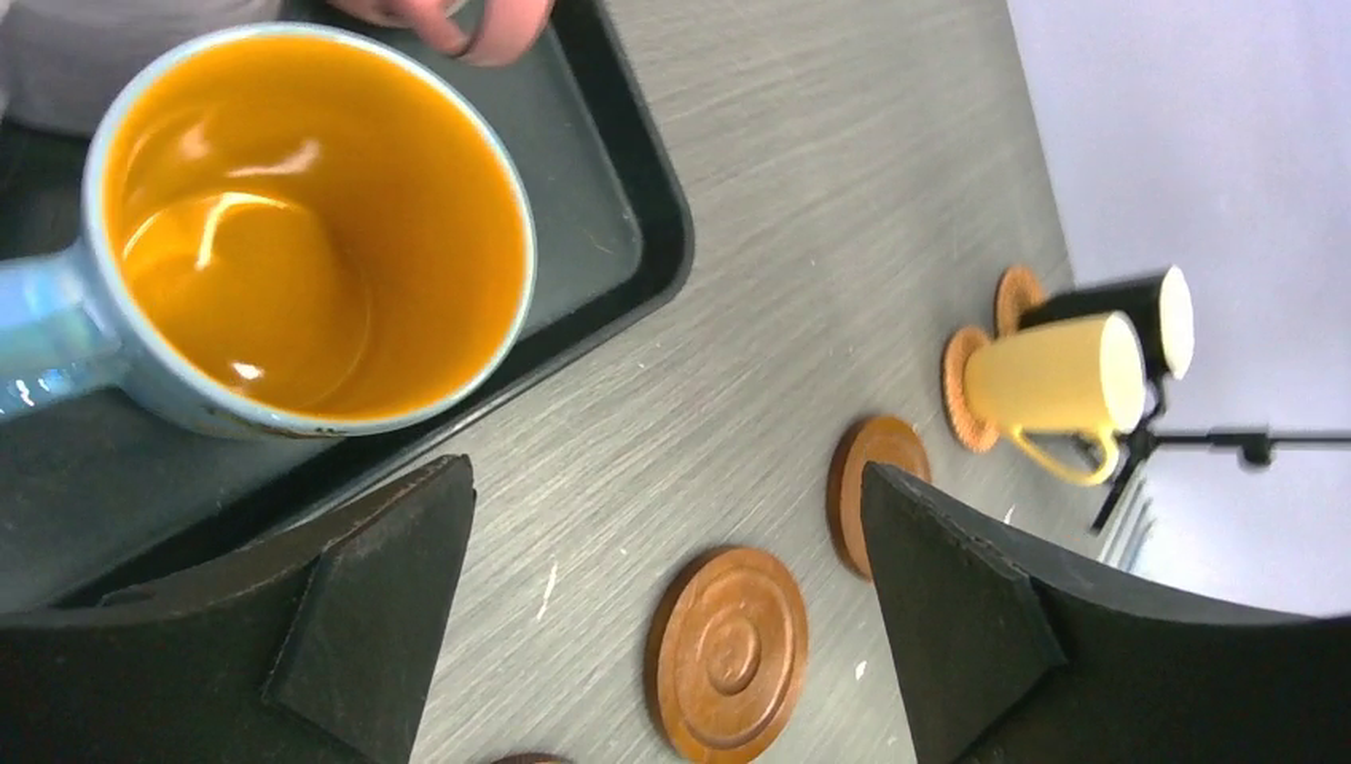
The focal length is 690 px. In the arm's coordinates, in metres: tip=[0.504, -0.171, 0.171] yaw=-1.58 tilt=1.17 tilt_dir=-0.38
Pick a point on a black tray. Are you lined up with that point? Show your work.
Black tray: at (133, 497)
Going straight down, the gripper lands at: (420, 481)
Error right in the image ~ -0.086 m
Error up in the image ~ -0.006 m
Image right, in the arm's axes = (cos(yaw), sin(yaw)) = (cos(-1.58), sin(-1.58)) = (-0.009, -1.000)
Image up, in the arm's axes = (-sin(yaw), cos(yaw)) = (1.000, -0.009)
Move = error right * image right + error up * image up = -0.086 * (-0.009, -1.000) + (-0.006) * (1.000, -0.009) = (-0.005, 0.086) m
Goal = tip + move = (0.504, -0.171) + (-0.005, 0.086) = (0.499, -0.085) m
Distance to move = sqrt((-0.005)**2 + 0.086**2) = 0.086 m
Lined up (within 0.02 m)? 0.086 >= 0.02, so no
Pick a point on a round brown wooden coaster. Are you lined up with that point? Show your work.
Round brown wooden coaster: at (728, 624)
Going straight down, the gripper lands at: (420, 481)
Error right in the image ~ 0.165 m
Error up in the image ~ -0.071 m
Image right, in the arm's axes = (cos(yaw), sin(yaw)) = (cos(-1.58), sin(-1.58)) = (-0.009, -1.000)
Image up, in the arm's axes = (-sin(yaw), cos(yaw)) = (1.000, -0.009)
Move = error right * image right + error up * image up = 0.165 * (-0.009, -1.000) + (-0.071) * (1.000, -0.009) = (-0.072, -0.164) m
Goal = tip + move = (0.504, -0.171) + (-0.072, -0.164) = (0.432, -0.335) m
Distance to move = sqrt((-0.072)**2 + (-0.164)**2) = 0.179 m
Lined up (within 0.02 m)? 0.179 >= 0.02, so no
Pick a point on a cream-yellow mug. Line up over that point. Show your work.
Cream-yellow mug: at (1053, 381)
Going straight down, the gripper lands at: (420, 481)
Error right in the image ~ 0.409 m
Error up in the image ~ 0.073 m
Image right, in the arm's axes = (cos(yaw), sin(yaw)) = (cos(-1.58), sin(-1.58)) = (-0.009, -1.000)
Image up, in the arm's axes = (-sin(yaw), cos(yaw)) = (1.000, -0.009)
Move = error right * image right + error up * image up = 0.409 * (-0.009, -1.000) + 0.073 * (1.000, -0.009) = (0.069, -0.410) m
Goal = tip + move = (0.504, -0.171) + (0.069, -0.410) = (0.573, -0.581) m
Distance to move = sqrt(0.069**2 + (-0.410)**2) = 0.416 m
Already lined up (within 0.02 m)? 0.416 >= 0.02, so no
